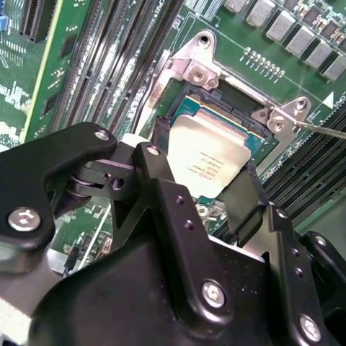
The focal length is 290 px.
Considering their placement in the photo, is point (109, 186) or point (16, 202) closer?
point (16, 202)

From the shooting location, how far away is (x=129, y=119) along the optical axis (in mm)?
149

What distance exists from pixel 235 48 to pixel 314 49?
0.033m

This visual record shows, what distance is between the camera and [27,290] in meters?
0.060

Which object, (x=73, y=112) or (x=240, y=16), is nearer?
(x=240, y=16)

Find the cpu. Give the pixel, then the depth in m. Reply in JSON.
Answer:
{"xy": [207, 162], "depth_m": 0.150}

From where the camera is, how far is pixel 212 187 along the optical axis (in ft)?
0.520

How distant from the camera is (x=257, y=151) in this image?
0.153 metres

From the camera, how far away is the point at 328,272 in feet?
0.340

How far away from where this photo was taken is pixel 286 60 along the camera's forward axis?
126mm

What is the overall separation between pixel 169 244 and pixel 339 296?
0.224ft

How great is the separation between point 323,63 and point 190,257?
0.342ft

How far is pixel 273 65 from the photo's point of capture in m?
0.127

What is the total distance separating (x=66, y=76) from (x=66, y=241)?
13.2 centimetres

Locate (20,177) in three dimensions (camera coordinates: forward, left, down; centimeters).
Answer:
(7.3, 3.9, 0.1)

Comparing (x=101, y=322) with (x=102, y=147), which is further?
(x=102, y=147)

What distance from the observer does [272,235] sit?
4.14 inches

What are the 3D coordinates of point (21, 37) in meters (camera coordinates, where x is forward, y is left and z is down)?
(0.132, 0.070, -0.063)
